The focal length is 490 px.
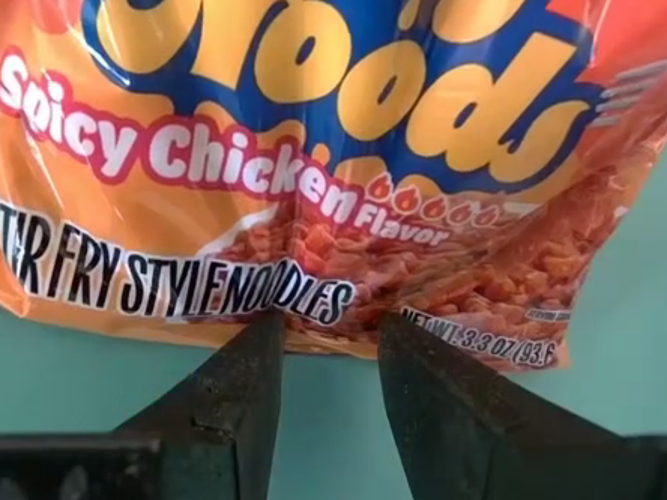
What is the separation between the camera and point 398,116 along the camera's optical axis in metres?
0.072

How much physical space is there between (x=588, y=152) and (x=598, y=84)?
1.1 cm

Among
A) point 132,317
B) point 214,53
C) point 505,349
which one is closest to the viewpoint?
point 214,53

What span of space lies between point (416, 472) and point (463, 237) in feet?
0.134

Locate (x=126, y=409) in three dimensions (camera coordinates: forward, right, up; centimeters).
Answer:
(10.1, -4.5, -3.4)

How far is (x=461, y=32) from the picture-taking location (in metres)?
0.066

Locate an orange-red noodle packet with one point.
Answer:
[311, 138]

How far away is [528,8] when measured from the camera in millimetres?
65

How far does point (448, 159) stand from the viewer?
0.077m

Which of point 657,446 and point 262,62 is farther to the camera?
point 262,62

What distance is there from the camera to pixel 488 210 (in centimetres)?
8.3

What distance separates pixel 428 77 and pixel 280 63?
0.068ft

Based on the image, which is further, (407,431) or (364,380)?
(364,380)

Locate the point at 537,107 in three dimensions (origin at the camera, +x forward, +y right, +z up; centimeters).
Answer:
(7.4, 2.9, 2.1)

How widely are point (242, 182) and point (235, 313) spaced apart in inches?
1.14

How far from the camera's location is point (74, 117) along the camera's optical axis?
6.7 centimetres

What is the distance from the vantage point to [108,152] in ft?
0.229

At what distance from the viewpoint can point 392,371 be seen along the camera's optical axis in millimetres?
93
